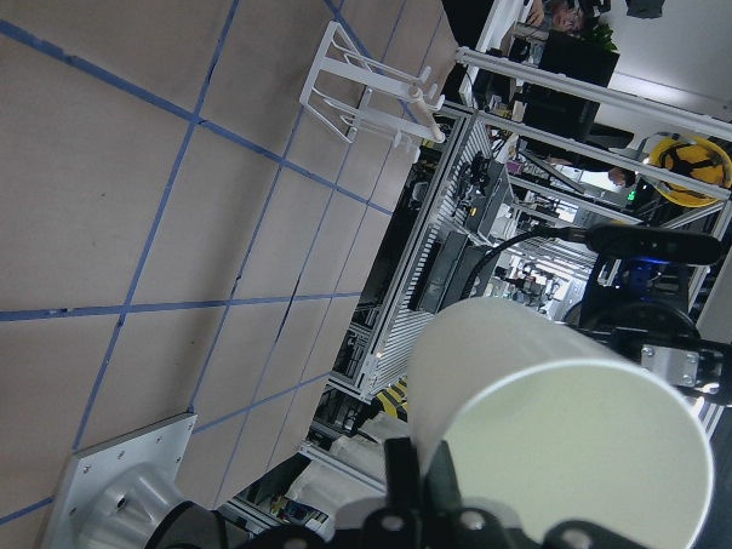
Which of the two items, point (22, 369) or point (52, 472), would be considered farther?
point (52, 472)

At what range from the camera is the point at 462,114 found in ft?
6.772

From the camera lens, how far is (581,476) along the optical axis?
0.182 m

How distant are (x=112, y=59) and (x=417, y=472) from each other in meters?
0.515

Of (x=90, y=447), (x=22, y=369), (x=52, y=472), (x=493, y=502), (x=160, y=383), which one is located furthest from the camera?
(x=160, y=383)

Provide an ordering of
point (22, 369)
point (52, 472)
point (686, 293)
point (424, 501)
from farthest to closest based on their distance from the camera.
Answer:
point (52, 472) → point (22, 369) → point (686, 293) → point (424, 501)

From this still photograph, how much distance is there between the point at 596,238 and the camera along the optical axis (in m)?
0.408

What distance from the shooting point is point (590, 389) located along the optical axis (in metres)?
0.184

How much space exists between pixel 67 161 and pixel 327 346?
1.015 meters

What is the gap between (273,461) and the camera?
1424 mm

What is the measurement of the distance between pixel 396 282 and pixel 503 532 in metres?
2.001

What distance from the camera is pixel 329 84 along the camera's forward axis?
3.018ft

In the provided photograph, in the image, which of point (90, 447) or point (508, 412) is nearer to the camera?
point (508, 412)

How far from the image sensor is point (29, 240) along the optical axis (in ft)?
1.677

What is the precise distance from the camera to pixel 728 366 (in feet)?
1.019

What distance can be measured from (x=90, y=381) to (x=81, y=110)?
1.054ft

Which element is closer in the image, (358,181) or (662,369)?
(662,369)

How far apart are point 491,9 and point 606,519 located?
2.118 meters

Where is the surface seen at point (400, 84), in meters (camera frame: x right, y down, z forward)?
(0.050, -0.274, 0.807)

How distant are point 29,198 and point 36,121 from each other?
68mm

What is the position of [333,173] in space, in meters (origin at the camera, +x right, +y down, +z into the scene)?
(-0.062, -0.193, 1.079)

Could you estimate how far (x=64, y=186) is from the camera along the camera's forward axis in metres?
0.524

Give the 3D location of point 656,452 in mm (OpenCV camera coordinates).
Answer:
(83, 51, 160)
